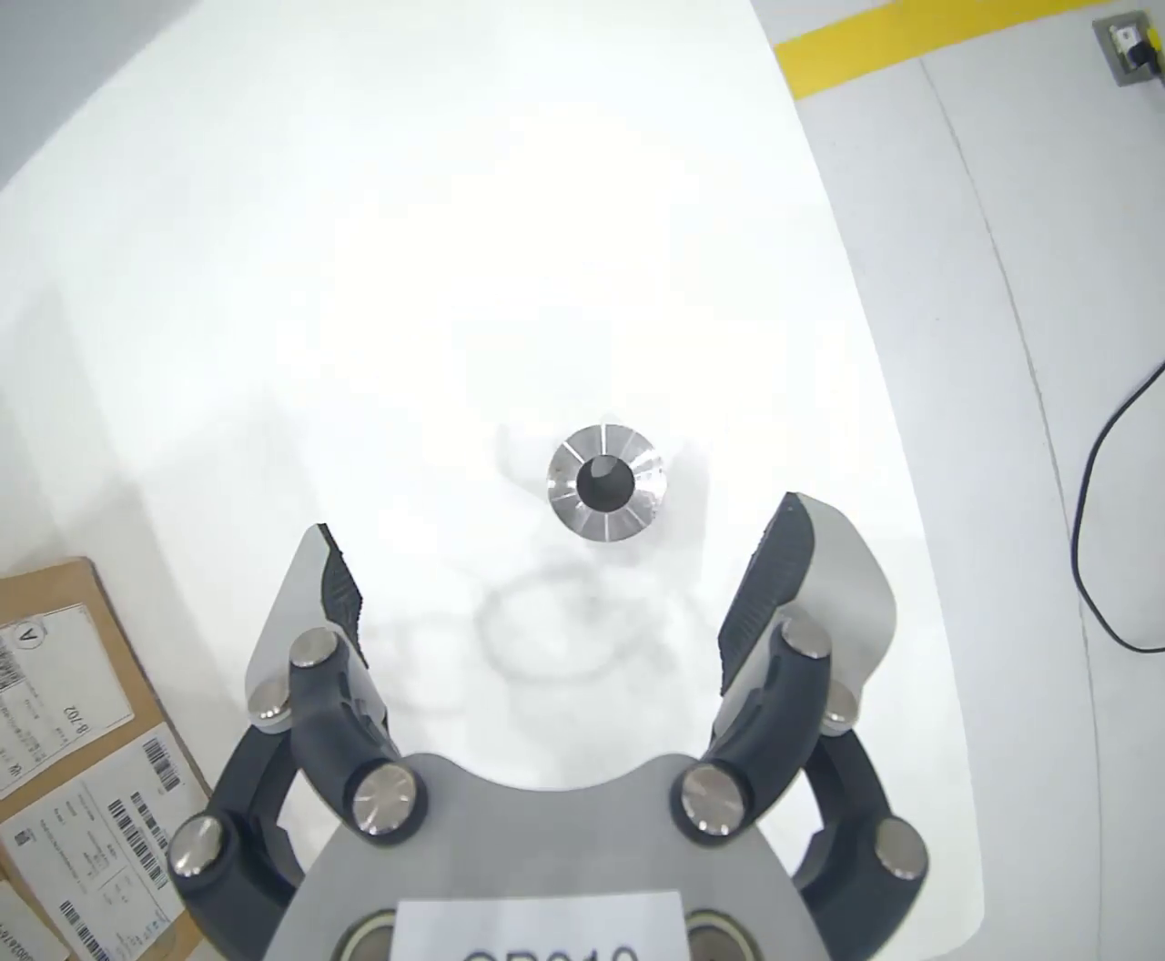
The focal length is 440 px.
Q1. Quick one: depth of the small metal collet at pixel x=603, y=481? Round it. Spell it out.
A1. Fourteen centimetres.

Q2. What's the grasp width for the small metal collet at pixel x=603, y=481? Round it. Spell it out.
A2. Four centimetres.

